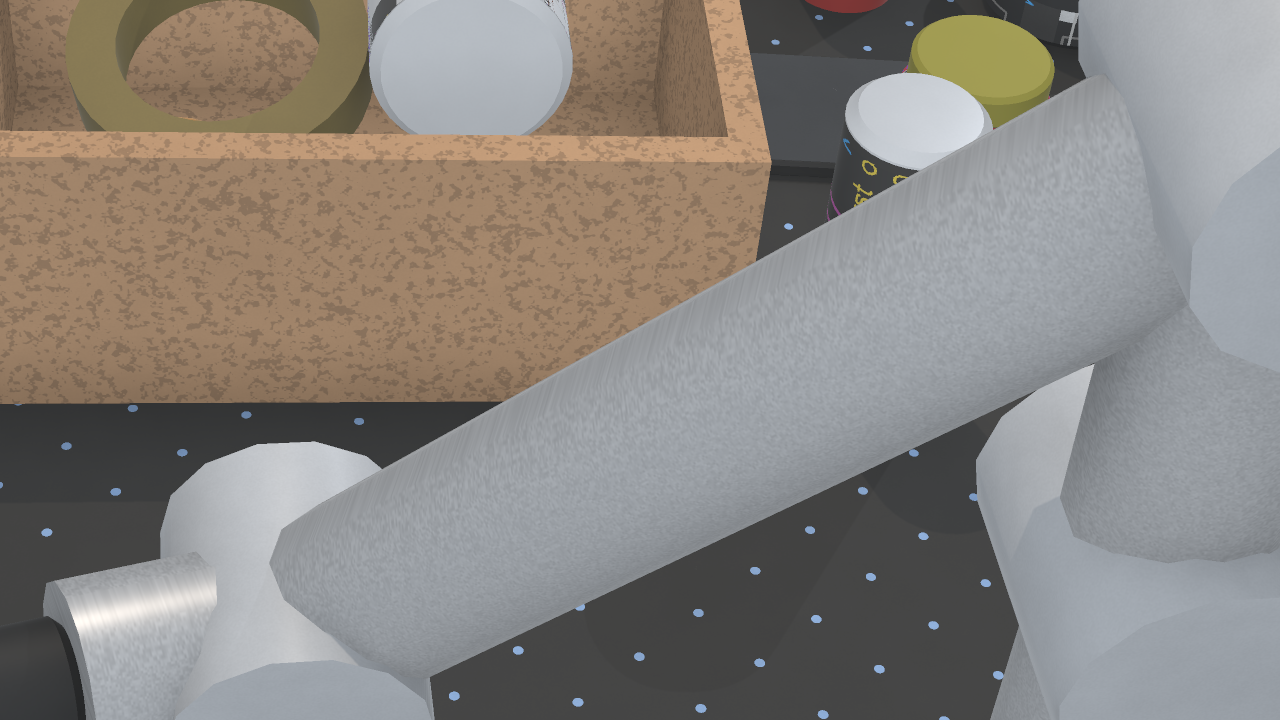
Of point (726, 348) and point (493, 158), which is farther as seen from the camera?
point (493, 158)

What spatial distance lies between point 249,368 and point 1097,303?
0.428 metres

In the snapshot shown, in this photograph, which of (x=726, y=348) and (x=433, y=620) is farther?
(x=433, y=620)

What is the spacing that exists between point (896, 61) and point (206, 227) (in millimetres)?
368

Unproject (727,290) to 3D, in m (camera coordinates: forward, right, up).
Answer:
(0.625, 0.022, 0.018)

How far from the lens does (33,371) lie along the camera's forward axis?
0.897 m

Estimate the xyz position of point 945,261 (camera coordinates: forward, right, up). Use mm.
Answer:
(573, 72, 23)

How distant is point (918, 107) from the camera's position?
0.865 meters

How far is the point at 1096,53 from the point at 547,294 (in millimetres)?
360

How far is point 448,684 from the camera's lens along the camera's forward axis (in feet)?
2.731

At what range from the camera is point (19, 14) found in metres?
1.010

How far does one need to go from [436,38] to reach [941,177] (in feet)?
1.083

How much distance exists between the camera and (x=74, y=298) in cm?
87.4

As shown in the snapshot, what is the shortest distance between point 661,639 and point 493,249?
5.98 inches

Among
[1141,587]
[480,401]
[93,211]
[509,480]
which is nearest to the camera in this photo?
[1141,587]

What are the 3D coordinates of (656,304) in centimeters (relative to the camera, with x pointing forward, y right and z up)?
(90.2, 0.6, 2.1)

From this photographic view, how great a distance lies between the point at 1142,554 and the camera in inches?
24.31

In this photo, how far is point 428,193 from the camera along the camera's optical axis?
854mm

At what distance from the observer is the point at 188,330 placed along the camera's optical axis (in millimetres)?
890

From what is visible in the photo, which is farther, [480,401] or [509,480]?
[480,401]

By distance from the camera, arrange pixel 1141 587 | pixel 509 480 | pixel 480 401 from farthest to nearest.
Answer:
pixel 480 401, pixel 509 480, pixel 1141 587

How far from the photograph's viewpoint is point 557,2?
2.908 ft

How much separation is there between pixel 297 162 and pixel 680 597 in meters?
0.205
